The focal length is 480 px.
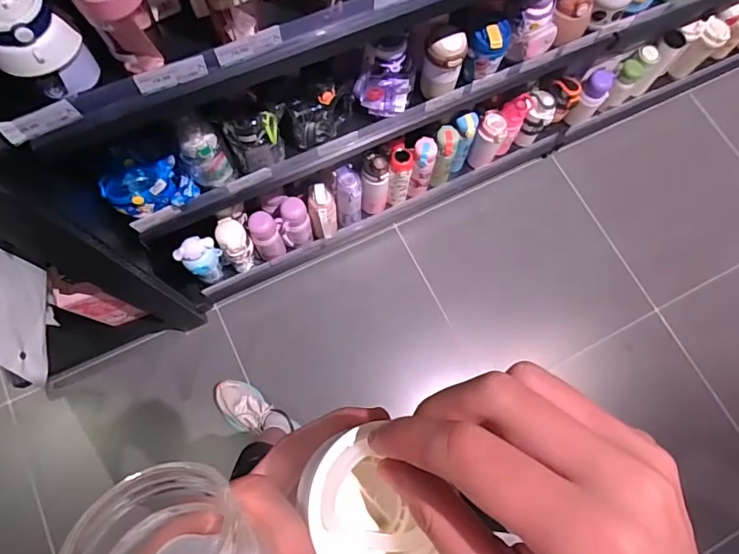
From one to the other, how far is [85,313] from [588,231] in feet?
4.67

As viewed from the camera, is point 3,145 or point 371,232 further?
point 371,232

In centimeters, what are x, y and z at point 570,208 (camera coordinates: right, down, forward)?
(64.3, -21.9, 151.5)

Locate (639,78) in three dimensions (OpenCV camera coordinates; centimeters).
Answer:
(80.1, -58.9, 141.1)

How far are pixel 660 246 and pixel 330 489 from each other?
1.61 m

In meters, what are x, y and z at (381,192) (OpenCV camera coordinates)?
(0.033, -0.231, 1.291)

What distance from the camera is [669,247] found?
1.48 m

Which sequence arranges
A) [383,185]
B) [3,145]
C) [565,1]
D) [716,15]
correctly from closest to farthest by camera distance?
[3,145], [565,1], [383,185], [716,15]

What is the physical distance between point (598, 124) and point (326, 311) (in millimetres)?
1030

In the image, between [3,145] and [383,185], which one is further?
[383,185]

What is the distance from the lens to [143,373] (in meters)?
1.31

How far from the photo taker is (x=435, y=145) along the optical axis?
3.993 ft

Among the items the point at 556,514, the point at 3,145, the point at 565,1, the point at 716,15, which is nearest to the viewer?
the point at 556,514

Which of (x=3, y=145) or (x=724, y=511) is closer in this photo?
(x=3, y=145)

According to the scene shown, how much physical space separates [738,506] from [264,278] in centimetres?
146.1

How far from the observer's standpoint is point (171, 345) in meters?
1.33

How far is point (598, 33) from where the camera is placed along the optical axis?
3.688ft

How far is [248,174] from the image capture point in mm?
983

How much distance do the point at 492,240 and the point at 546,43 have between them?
61.3 centimetres

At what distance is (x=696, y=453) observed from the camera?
1371 mm

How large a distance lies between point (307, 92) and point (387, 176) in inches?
14.41

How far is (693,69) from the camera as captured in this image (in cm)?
150.9

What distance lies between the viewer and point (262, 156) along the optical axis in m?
0.96
